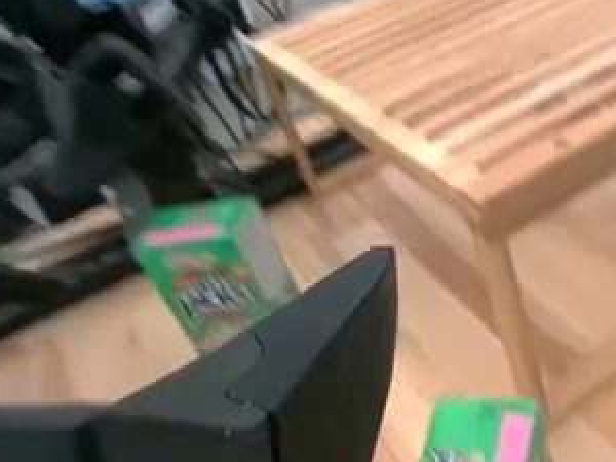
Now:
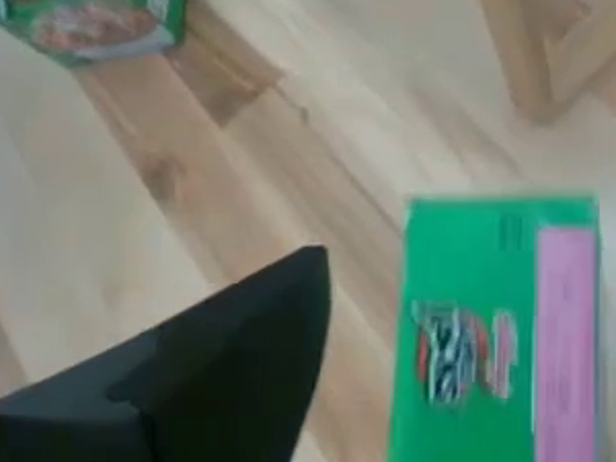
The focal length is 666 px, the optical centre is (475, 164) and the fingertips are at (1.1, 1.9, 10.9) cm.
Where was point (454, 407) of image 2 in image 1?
out of view
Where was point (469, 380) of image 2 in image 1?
out of view
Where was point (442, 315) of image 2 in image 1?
[444, 452]
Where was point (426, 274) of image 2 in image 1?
[437, 432]
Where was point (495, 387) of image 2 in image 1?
out of view
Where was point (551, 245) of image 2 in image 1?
[509, 420]
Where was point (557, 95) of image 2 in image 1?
[553, 411]
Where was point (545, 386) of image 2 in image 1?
out of view
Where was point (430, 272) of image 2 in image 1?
[440, 431]
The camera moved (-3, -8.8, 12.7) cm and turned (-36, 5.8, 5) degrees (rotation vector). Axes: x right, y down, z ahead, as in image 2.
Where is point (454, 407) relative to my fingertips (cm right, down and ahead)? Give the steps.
Match in image 1: out of view, so can't triangulate
Estimated depth: about 13.2 cm
Right of the camera = (x - centre x) * depth / focal length = (454 - 475) * 13.2 / 666 = -0.4 cm
Down from the camera = (y - centre y) * depth / focal length = (407 - 164) * 13.2 / 666 = 4.8 cm
From the fingertips = (right, down, depth) - fingertips = (-0.4, 4.8, 13.2) - (1.1, 1.9, 10.9) = (-1.5, 2.9, 2.3) cm
Between the fingers? no
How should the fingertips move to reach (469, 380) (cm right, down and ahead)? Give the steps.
Match in image 1: out of view, so can't triangulate
Estimated depth: about 13.3 cm
Right of the camera = (x - centre x) * depth / focal length = (469 - 475) * 13.3 / 666 = -0.1 cm
Down from the camera = (y - centre y) * depth / focal length = (380 - 164) * 13.3 / 666 = 4.3 cm
From the fingertips = (right, down, depth) - fingertips = (-0.1, 4.3, 13.3) - (1.1, 1.9, 10.9) = (-1.2, 2.4, 2.4) cm
Between the fingers? no
